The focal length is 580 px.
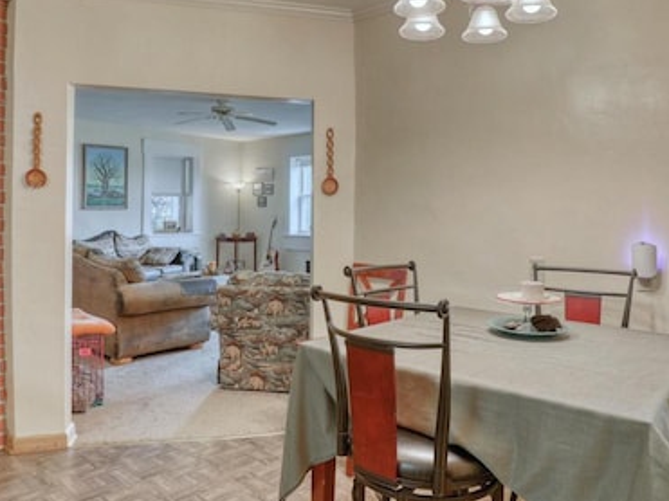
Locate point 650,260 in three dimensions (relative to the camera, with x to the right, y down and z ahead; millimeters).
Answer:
(1265, 37, 2275)

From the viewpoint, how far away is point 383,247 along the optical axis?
3368 millimetres

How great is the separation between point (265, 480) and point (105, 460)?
2.76 feet

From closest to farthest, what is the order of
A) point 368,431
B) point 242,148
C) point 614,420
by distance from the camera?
point 614,420
point 368,431
point 242,148

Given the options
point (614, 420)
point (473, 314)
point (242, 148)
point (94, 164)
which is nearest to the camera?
point (614, 420)

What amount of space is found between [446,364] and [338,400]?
0.38 metres

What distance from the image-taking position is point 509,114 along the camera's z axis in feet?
9.06

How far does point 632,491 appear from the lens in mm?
1196

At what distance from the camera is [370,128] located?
3.39m

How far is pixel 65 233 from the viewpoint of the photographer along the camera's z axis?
9.96ft

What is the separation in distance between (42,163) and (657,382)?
2.84 metres

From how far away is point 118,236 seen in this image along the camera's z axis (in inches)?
292

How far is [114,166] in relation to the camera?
773 centimetres

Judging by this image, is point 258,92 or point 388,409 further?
point 258,92

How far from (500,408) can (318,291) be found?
0.55 metres

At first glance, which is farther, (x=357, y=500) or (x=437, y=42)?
(x=437, y=42)

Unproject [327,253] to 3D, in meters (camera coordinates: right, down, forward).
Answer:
(-0.04, 0.01, 3.46)

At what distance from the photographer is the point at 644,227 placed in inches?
92.4

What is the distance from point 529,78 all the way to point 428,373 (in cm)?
176

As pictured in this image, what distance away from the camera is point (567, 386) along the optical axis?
1.40 meters

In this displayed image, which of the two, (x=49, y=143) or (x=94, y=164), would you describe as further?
(x=94, y=164)

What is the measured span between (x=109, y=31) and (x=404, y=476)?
8.79 feet

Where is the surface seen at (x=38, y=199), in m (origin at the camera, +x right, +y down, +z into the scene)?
(-1.49, -0.27, 2.95)
